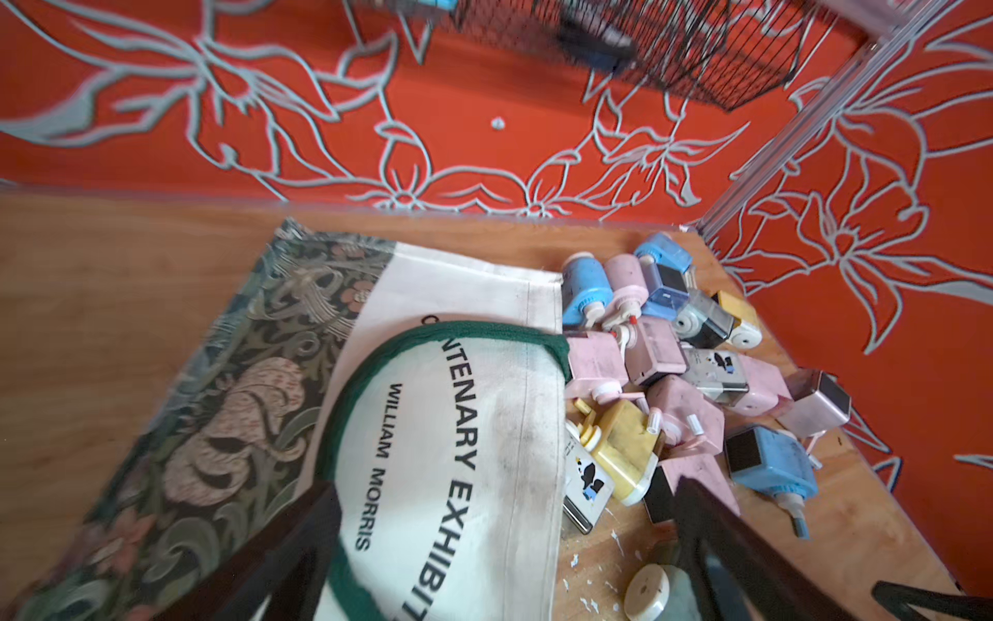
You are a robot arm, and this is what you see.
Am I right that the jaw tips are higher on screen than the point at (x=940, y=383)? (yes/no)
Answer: No.
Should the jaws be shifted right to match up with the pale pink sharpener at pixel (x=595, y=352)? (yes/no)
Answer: Yes.
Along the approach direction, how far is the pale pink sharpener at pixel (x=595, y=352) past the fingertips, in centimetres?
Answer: 28.1 centimetres.
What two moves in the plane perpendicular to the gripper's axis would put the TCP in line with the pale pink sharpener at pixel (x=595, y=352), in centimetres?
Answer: 11.2 centimetres right; 15.0 centimetres down.
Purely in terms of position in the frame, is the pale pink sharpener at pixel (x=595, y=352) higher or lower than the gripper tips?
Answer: Higher.
